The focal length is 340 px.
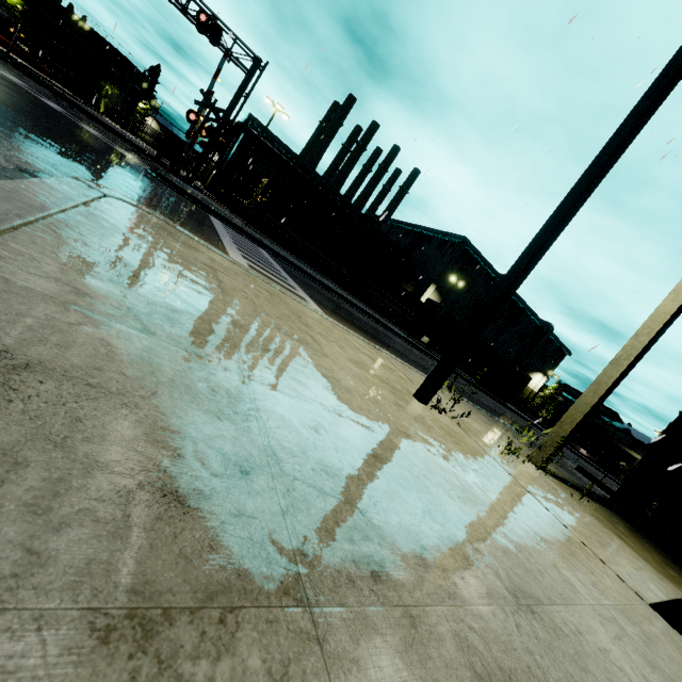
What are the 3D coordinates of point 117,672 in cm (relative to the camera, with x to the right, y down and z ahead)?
(-38, 57, 58)

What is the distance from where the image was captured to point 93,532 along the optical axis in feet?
2.47

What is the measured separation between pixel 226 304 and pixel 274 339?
53 cm

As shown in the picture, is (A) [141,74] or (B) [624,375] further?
(A) [141,74]

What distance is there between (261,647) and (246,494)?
44cm

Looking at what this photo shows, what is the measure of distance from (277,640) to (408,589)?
0.61m

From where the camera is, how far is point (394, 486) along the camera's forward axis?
6.23 feet

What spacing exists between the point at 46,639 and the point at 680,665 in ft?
11.5

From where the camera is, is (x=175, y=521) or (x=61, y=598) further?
(x=175, y=521)

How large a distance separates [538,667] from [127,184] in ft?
31.5

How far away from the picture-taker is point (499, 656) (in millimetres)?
1210

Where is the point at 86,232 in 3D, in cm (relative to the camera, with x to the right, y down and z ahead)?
(-180, -76, 241)

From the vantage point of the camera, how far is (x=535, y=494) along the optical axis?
13.2 feet

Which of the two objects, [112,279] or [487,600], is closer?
[487,600]

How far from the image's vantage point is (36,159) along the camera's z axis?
179 inches

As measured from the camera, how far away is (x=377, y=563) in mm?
1248

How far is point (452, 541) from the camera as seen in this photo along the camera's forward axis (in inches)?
68.8

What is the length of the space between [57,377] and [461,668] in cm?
156

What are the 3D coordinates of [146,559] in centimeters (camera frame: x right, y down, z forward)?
(-44, 50, 77)

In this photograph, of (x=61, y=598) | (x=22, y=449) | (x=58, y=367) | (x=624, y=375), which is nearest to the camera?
(x=61, y=598)

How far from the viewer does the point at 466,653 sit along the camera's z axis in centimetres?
112

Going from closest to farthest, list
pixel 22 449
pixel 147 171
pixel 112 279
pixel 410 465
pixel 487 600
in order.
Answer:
pixel 22 449
pixel 487 600
pixel 112 279
pixel 410 465
pixel 147 171

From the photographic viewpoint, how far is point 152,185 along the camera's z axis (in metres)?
10.8
